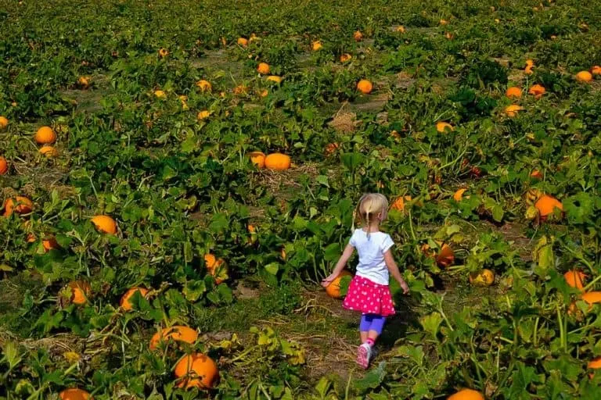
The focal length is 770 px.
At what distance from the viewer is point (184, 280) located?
16.3 feet

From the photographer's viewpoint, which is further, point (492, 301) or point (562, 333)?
point (492, 301)

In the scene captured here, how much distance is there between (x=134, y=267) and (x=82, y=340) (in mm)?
606

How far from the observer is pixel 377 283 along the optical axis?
183 inches

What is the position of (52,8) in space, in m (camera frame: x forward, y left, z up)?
(18.05, 5.79, 4.49)

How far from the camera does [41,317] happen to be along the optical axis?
4621 millimetres

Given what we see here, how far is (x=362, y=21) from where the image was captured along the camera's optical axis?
1555cm

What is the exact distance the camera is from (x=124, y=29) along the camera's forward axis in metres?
14.7

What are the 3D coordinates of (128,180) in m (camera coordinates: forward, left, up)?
(7.02, 1.56, 0.17)

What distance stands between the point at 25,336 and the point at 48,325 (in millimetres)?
226

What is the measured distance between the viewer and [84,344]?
436 centimetres

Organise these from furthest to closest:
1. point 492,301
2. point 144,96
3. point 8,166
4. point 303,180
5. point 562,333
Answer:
point 144,96
point 8,166
point 303,180
point 492,301
point 562,333

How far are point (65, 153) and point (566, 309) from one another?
5571mm

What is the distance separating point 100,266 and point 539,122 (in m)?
5.03

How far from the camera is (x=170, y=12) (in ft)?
57.5

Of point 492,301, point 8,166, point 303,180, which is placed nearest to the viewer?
point 492,301

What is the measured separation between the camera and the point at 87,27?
48.8ft

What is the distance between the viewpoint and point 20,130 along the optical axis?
27.0 feet

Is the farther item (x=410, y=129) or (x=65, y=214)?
(x=410, y=129)

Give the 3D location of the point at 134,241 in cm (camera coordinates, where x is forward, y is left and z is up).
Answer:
(521, 112, -28)

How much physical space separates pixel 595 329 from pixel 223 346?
2.04m

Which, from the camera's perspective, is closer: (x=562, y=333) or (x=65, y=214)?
(x=562, y=333)

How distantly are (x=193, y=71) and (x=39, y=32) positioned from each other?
4.64 metres
